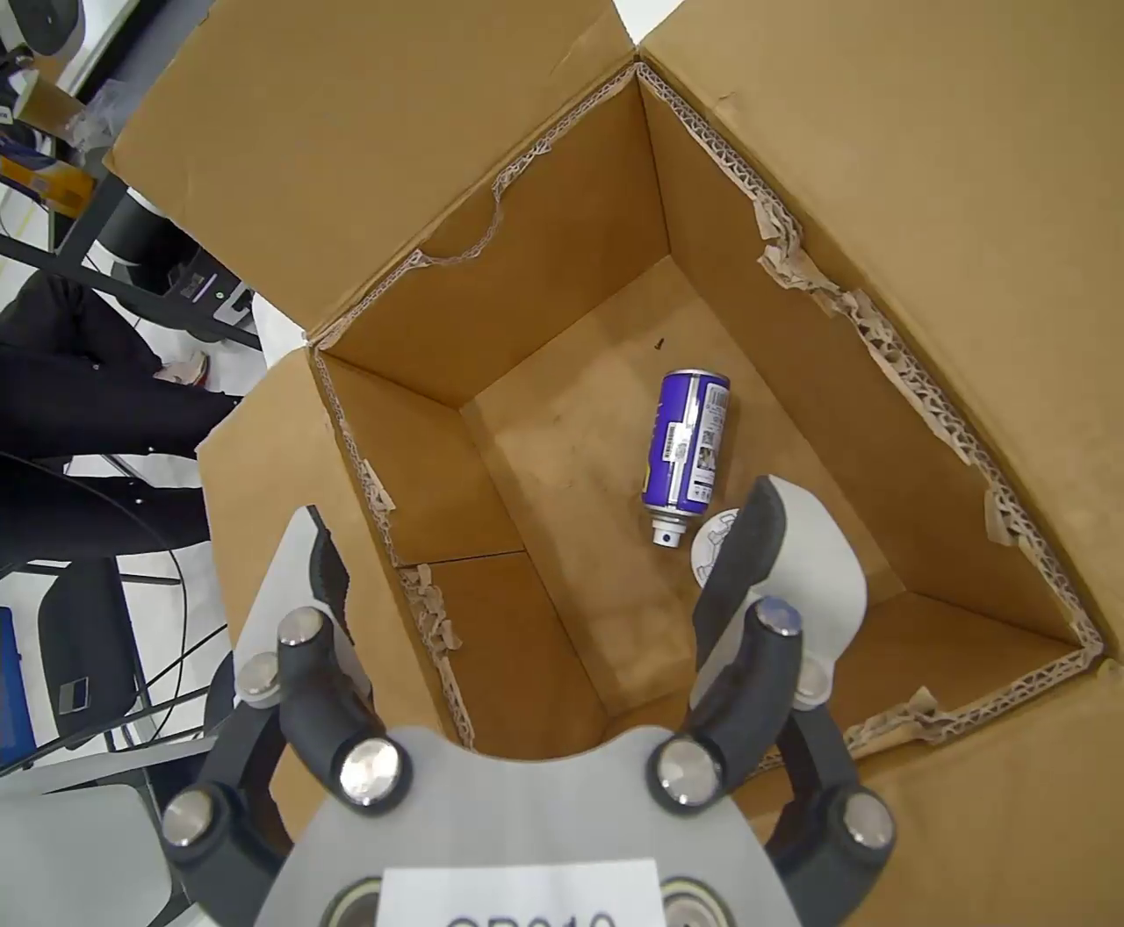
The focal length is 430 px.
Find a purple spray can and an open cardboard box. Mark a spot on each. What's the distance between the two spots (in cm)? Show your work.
Purple spray can: pixel (685, 438), depth ≈ 27.2 cm
Open cardboard box: pixel (350, 132), depth ≈ 19.5 cm
Difference in the image plane ≈ 23.1 cm
Depth difference = 27.2 - 19.5 = 7.7 cm
Total distance = √(difference in the image plane² + depth difference²) = √(23.1² + 7.7²) = 24.3 cm
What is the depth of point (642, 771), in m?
0.06
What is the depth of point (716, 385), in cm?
27.4
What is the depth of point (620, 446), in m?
0.33
